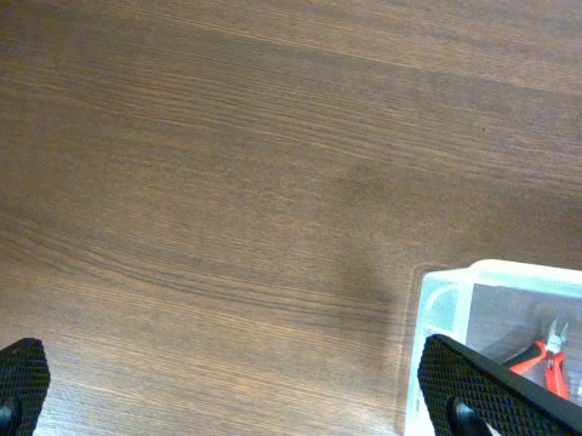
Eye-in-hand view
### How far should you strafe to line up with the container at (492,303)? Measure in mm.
I'd say 244 mm right.

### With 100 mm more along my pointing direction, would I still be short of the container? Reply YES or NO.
YES

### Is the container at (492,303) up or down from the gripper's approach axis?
The gripper should go down.

